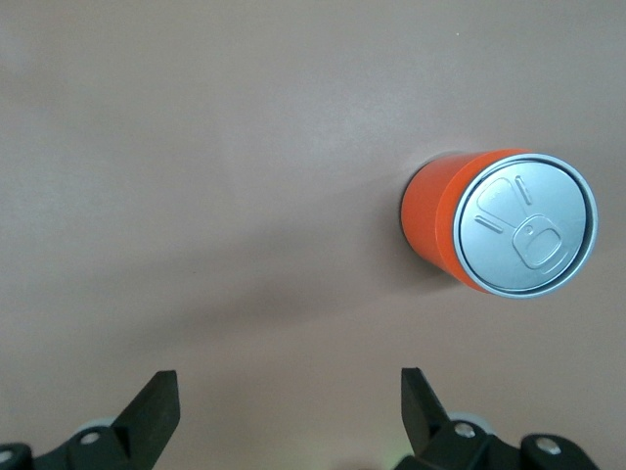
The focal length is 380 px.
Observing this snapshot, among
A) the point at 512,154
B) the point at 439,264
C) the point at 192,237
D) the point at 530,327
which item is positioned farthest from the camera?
the point at 530,327

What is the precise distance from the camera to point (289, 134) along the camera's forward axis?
1.961 feet

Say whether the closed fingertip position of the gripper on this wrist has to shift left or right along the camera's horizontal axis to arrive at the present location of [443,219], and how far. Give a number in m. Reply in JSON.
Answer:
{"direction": "right", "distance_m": 0.163}

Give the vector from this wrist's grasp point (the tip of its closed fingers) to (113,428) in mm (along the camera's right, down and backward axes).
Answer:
(-52, 0, 46)

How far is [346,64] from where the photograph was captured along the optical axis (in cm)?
58.3

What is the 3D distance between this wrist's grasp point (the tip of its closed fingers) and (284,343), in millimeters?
508

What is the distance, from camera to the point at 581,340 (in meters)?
0.67

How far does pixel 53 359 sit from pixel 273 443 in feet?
1.35

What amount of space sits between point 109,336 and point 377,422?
1.627 feet

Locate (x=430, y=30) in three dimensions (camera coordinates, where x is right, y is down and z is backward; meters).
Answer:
(0.178, -0.316, -0.578)

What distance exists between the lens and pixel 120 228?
61.4cm

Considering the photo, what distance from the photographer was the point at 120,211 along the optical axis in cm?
60.9

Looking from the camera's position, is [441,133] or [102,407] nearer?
[441,133]

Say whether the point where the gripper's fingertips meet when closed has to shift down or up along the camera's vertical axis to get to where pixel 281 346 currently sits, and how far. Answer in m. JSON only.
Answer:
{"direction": "down", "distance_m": 0.130}

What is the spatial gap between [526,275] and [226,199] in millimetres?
440

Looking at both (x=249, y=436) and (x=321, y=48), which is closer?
(x=321, y=48)

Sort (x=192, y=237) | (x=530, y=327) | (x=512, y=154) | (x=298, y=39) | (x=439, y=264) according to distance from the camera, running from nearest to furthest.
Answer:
(x=512, y=154)
(x=439, y=264)
(x=298, y=39)
(x=192, y=237)
(x=530, y=327)

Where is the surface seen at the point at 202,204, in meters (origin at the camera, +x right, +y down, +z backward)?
(-0.182, -0.052, -0.612)

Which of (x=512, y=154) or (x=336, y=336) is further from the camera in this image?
(x=336, y=336)

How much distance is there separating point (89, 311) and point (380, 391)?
52.0cm

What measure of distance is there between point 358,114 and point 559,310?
0.49 m

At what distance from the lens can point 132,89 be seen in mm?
579

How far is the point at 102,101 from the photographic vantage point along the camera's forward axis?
581 mm

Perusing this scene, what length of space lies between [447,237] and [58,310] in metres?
0.63

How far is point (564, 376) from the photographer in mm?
678

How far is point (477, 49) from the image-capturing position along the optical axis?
584mm

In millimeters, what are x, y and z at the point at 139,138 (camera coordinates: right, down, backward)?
(-277, -154, -592)
